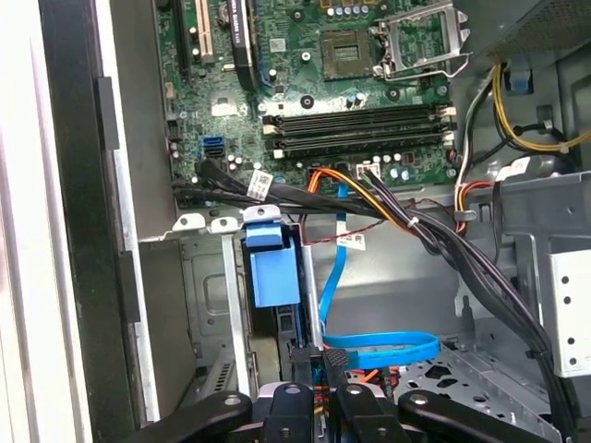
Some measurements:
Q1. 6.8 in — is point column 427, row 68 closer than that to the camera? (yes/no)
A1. no

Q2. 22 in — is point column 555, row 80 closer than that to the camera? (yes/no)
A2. yes

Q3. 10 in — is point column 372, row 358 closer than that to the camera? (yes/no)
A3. yes

